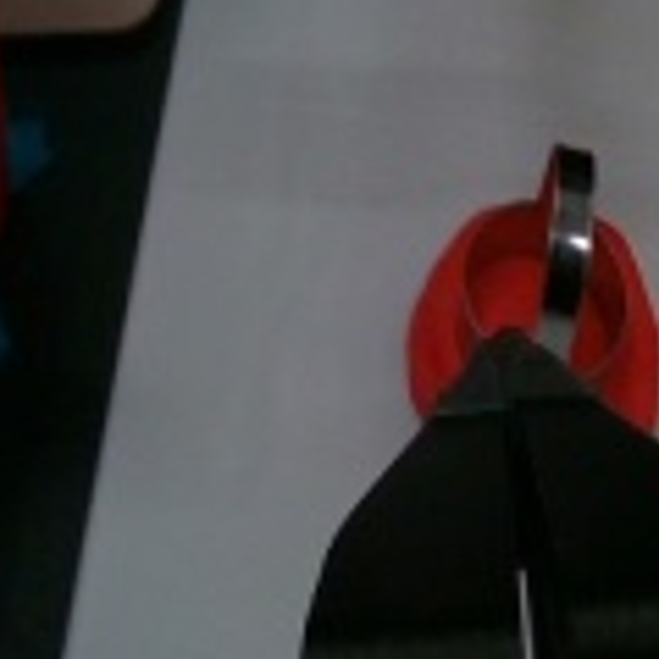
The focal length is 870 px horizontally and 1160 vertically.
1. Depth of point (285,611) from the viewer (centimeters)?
27.7 cm
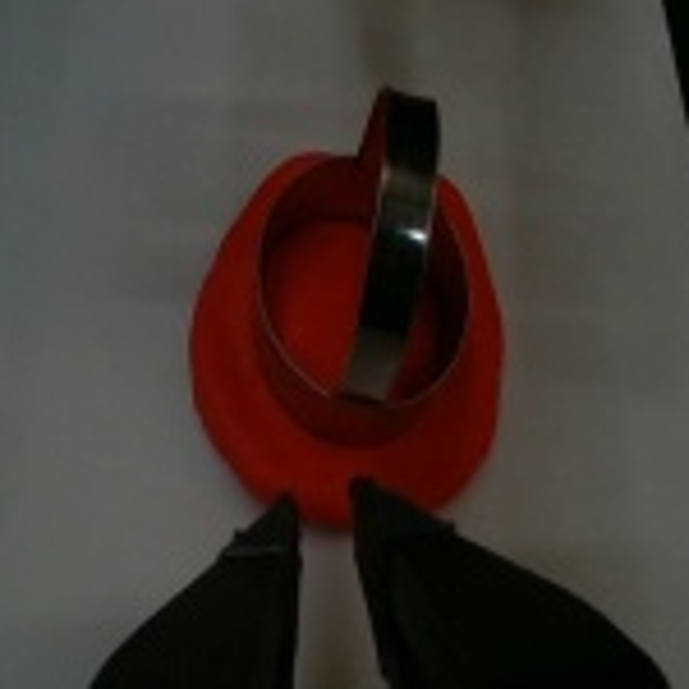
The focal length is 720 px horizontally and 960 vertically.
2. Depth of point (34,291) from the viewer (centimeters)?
20.6 cm
